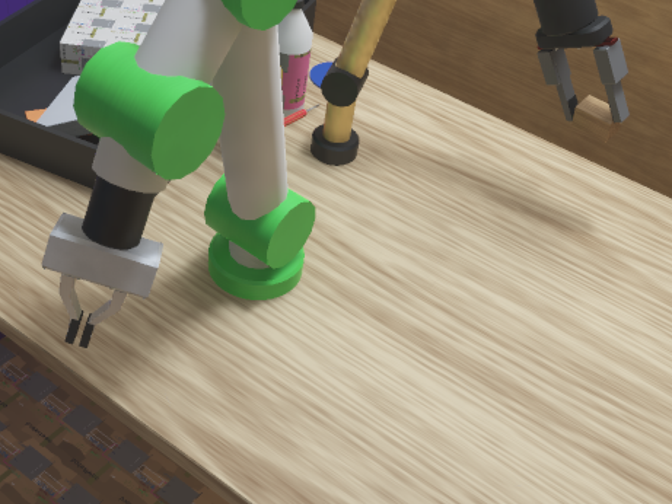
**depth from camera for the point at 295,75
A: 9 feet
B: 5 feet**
B

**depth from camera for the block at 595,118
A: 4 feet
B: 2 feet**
A

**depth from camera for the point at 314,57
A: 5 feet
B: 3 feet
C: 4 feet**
A

